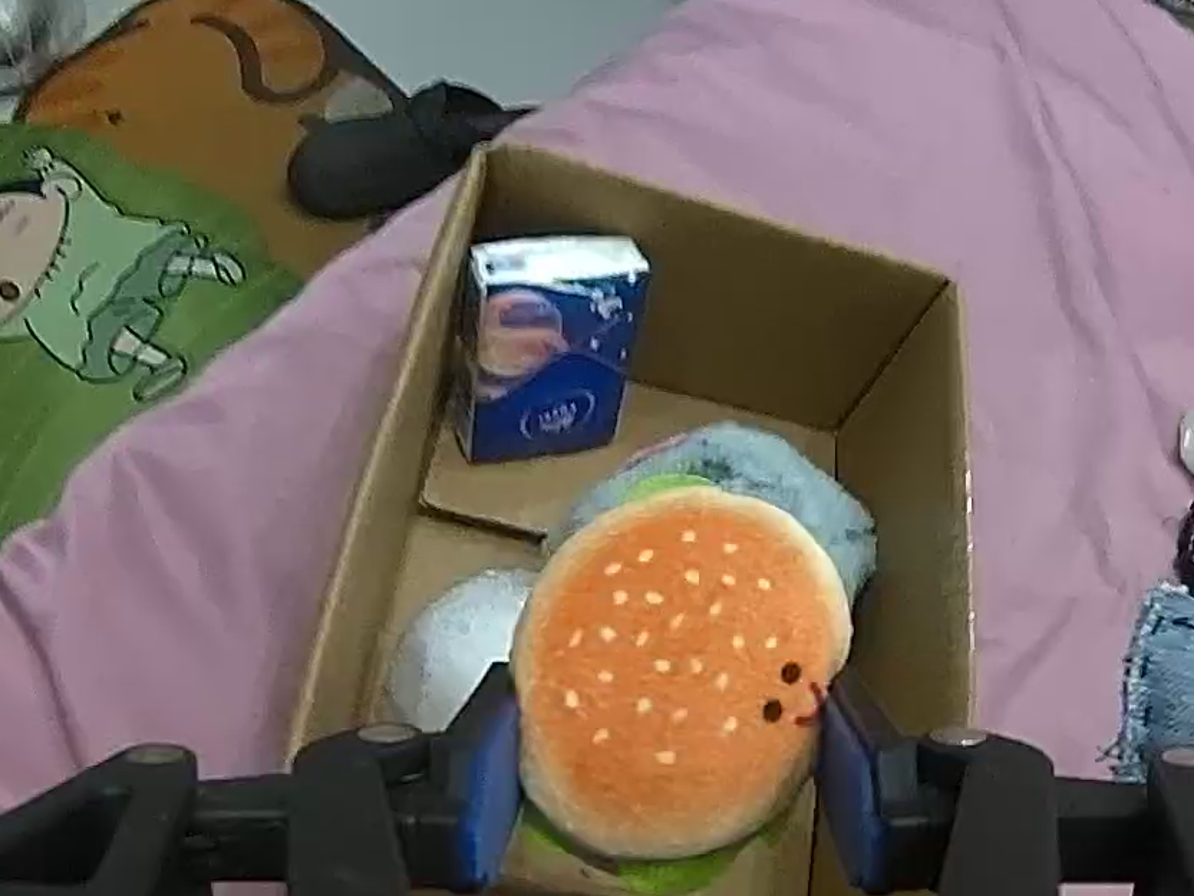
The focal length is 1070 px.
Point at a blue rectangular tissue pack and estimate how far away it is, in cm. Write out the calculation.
Location: (547, 315)
Edges: (460, 345), (631, 353)
Size in pixels = √((631 − 460)² + (353 − 345)²) = 171 px
Actual size ≈ 5.2 cm
Distance from the camera = focal length × actual size ÷ size in pixels = 1070 × 5.2 ÷ 171 = 32.5 cm
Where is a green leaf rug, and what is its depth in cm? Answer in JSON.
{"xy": [22, 289], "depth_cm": 83.3}
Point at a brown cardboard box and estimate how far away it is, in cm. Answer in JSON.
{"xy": [818, 341], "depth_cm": 34.9}
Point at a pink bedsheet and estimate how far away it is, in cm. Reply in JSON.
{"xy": [914, 82], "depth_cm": 52.6}
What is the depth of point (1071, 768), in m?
0.34
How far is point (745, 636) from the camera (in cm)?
13.6
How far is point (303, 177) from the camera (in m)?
0.95
